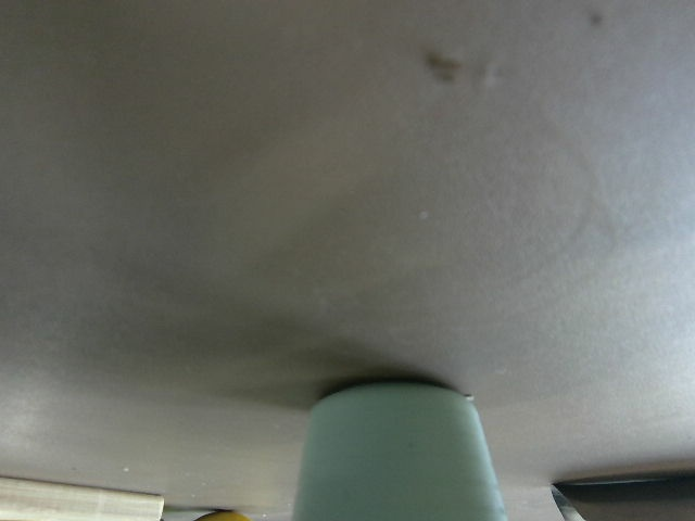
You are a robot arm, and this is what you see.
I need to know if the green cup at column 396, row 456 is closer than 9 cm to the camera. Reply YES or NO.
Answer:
NO
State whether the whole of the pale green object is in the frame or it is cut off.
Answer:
Cut off by the bottom edge
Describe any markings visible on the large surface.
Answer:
The smooth grey surface has a small brownish smudge and a few tiny specks.
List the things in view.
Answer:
A grey surface, a pale green tapered object, a light wood-coloured piece, a bit of something yellow and a dark object with a shiny edge.
